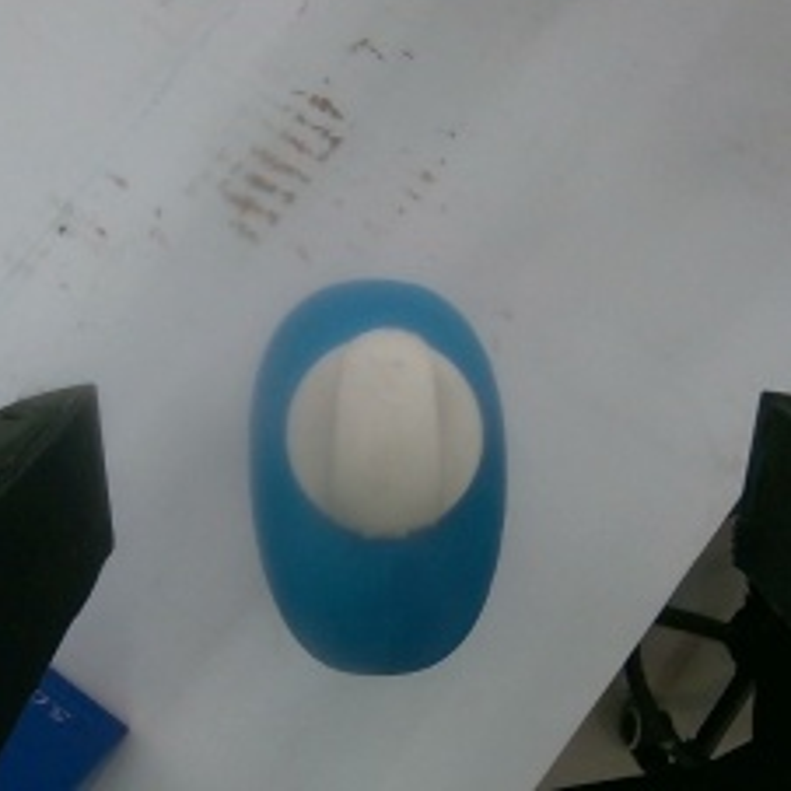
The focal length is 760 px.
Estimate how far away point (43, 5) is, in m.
0.338
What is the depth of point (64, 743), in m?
0.264
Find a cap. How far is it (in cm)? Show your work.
Location: (383, 428)
Edges: (314, 364), (452, 503)
Size in the image = √((452 − 314)² + (503 − 364)²) = 196 px
Actual size ≈ 3.2 cm
Distance = focal length × actual size ÷ size in the image = 760 × 3.2 ÷ 196 = 12.4 cm
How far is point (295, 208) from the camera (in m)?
0.325
